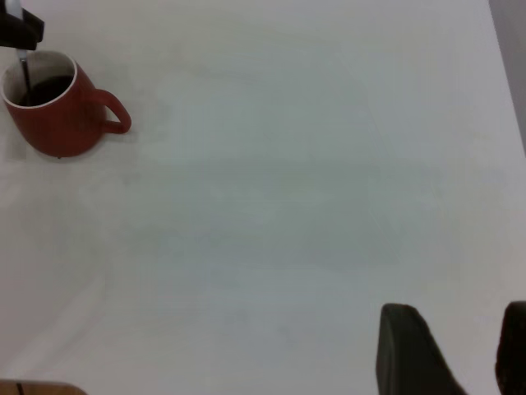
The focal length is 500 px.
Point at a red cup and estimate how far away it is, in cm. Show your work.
Location: (64, 127)
Endpoints: (20, 129), (92, 83)
Size in the image = sqrt((92 - 20)^2 + (129 - 83)^2) = 85 px
Actual size ≈ 8.7 cm
Depth = focal length * actual size / size in the image = 500 * 8.7 / 85 = 51.2 cm
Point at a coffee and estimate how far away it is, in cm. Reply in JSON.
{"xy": [48, 90], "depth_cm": 54.5}
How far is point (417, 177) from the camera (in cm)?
54.5
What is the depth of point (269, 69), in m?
0.624
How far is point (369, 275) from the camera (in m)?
0.492
